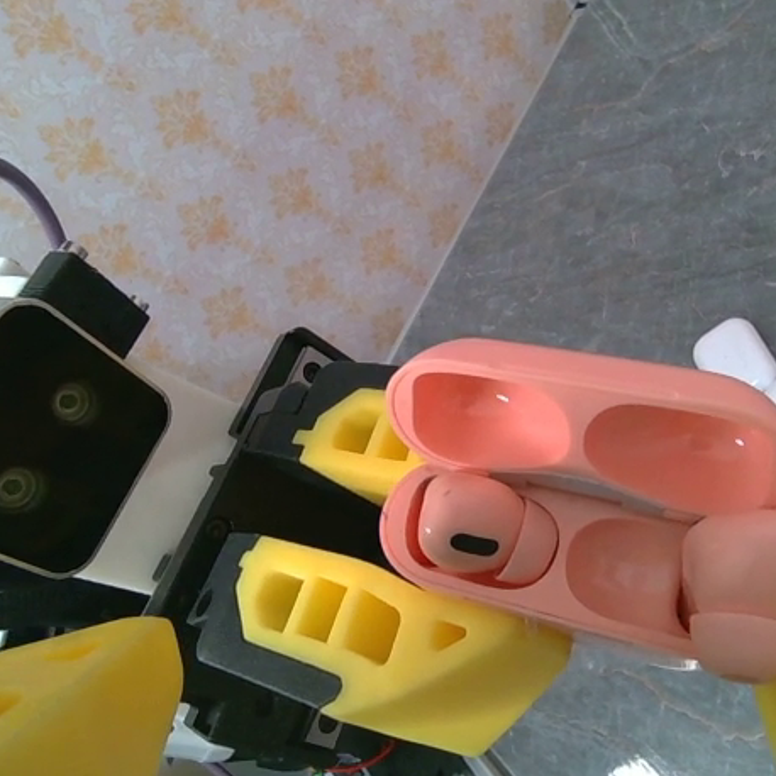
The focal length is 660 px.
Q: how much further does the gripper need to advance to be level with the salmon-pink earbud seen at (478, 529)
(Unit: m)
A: 0.009 m
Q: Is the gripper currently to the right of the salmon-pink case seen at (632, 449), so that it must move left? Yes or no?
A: No
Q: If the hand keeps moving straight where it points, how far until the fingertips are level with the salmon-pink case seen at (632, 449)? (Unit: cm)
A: 1.4 cm
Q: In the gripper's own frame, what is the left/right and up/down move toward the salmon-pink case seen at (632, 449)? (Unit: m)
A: Right 0.024 m / up 0.024 m
